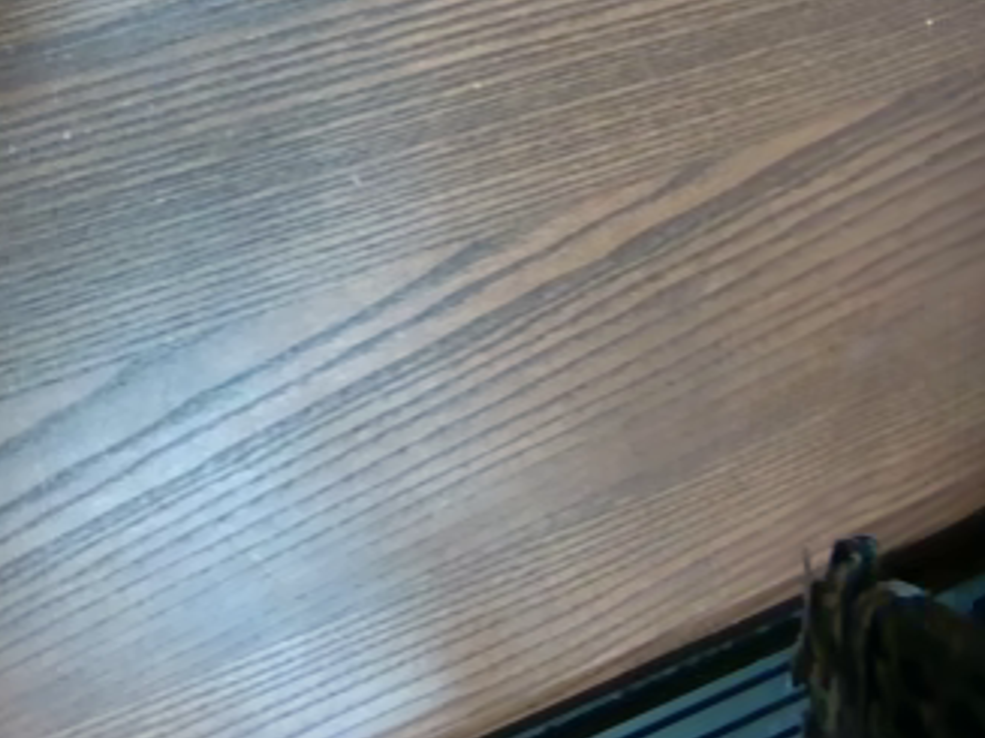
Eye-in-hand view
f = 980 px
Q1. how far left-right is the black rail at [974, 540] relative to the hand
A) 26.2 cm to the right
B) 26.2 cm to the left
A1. A)

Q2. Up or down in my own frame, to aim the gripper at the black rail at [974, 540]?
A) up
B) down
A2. B)

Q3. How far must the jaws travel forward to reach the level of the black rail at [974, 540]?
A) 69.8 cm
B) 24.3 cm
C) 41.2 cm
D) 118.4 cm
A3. B)

